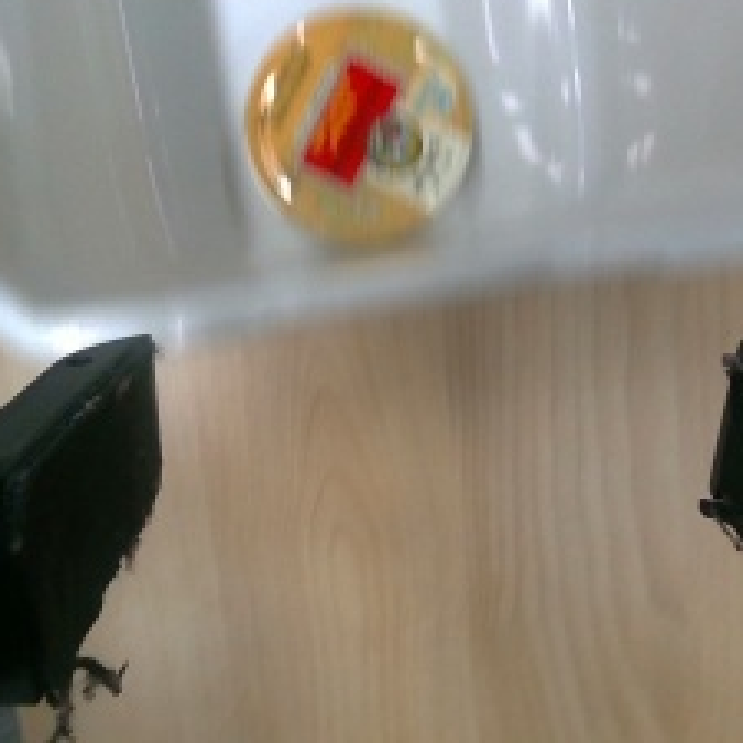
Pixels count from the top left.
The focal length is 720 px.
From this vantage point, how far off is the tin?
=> 22.6 centimeters
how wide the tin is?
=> 7.2 centimeters
